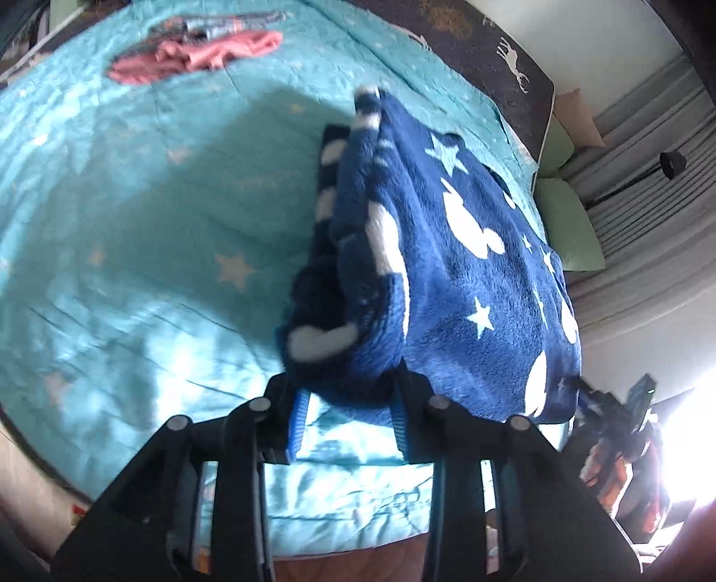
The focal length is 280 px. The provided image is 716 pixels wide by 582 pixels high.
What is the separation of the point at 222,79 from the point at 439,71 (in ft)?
2.50

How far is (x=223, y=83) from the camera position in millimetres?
223

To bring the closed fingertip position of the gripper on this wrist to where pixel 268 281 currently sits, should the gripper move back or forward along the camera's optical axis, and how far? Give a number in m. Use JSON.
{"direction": "forward", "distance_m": 0.048}

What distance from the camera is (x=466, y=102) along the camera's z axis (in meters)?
0.73

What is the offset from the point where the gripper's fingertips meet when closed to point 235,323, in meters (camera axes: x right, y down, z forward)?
(-0.070, -0.010, 0.030)

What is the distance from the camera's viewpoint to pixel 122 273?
13.3 centimetres

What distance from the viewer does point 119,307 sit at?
12.9 centimetres

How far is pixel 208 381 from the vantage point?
0.14m

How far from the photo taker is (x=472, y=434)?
0.06m

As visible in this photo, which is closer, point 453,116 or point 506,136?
point 453,116

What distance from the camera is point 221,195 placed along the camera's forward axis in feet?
0.57

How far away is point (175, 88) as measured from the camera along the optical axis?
0.666 ft

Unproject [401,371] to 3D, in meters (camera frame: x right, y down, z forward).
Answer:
(0.020, 0.033, 0.098)

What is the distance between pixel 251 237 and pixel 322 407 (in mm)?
122

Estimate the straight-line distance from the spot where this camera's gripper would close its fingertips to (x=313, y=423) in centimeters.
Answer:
6.2

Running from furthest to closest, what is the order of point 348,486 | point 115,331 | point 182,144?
point 182,144, point 348,486, point 115,331

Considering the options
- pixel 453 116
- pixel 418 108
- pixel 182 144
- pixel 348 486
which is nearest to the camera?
pixel 348 486

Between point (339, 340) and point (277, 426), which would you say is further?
point (339, 340)

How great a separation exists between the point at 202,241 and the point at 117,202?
0.267ft

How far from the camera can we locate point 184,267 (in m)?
0.15

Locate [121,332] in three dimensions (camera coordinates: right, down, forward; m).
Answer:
(-0.140, 0.030, 0.126)

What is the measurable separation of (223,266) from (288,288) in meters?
0.05

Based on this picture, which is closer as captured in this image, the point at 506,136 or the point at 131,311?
the point at 131,311

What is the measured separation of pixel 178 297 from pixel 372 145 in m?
0.15

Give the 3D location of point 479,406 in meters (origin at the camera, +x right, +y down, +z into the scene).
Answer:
(0.087, 0.081, 0.153)

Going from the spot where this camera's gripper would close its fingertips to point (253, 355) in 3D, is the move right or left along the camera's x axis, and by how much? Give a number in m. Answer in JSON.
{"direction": "left", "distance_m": 0.058}

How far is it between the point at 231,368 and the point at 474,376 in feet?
0.50
